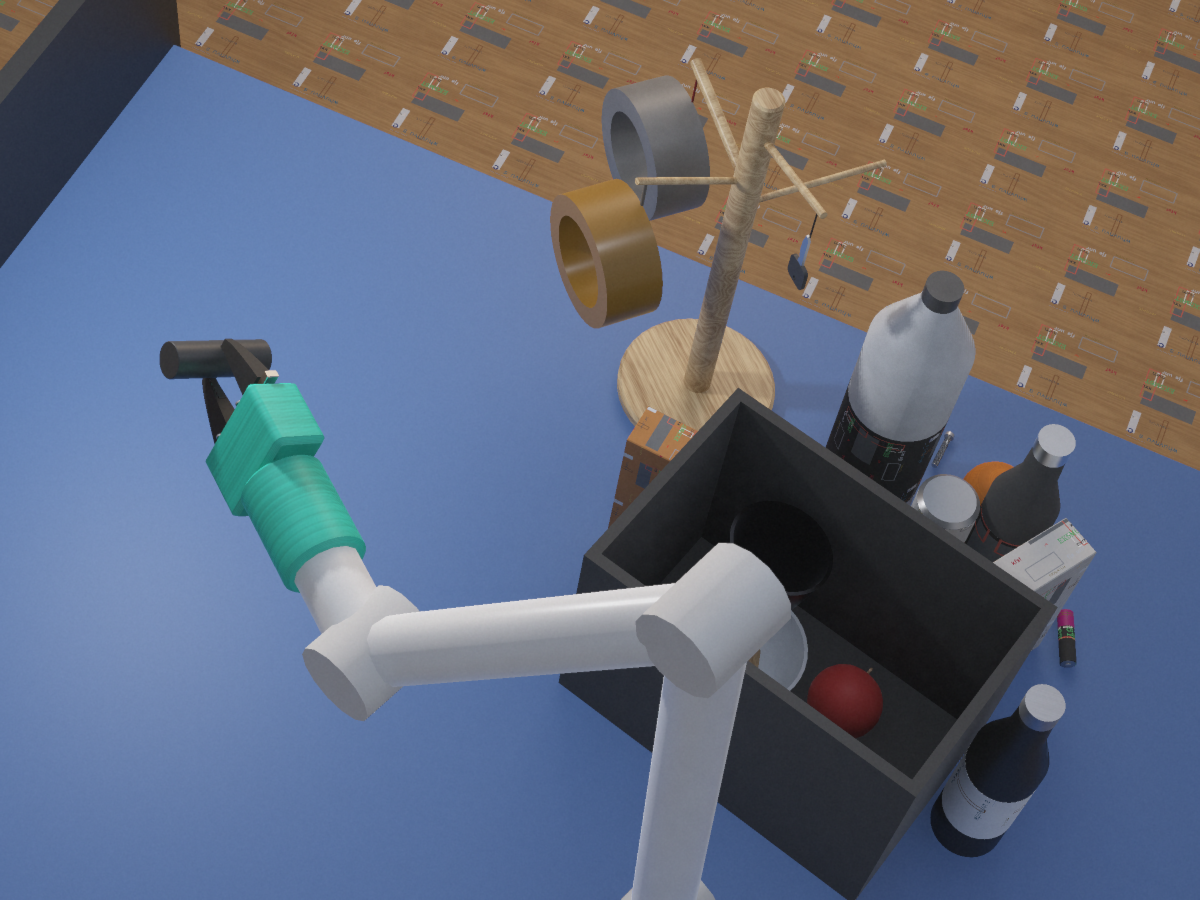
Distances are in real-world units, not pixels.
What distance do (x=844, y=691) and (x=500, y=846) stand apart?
30.4 cm

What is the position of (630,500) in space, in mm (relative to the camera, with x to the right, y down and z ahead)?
(25, 42, 1739)

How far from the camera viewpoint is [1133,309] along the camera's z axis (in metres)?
3.024

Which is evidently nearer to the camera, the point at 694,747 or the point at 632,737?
the point at 694,747

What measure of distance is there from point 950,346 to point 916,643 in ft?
0.834

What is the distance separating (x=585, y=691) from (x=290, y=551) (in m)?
0.432

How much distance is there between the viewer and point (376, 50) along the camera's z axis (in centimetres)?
313.6

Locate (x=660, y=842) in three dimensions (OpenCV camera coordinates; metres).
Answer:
(0.040, 0.257, 1.381)

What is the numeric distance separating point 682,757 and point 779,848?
45.4 cm

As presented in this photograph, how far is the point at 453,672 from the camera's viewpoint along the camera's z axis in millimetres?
1290

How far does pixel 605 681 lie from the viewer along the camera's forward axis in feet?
5.568

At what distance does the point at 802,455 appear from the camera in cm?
165.5

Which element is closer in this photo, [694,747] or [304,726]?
[694,747]

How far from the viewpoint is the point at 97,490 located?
1809 mm

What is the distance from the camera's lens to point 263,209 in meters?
1.986

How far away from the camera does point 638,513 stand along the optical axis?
159.7 centimetres

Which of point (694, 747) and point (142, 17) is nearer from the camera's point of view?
point (694, 747)
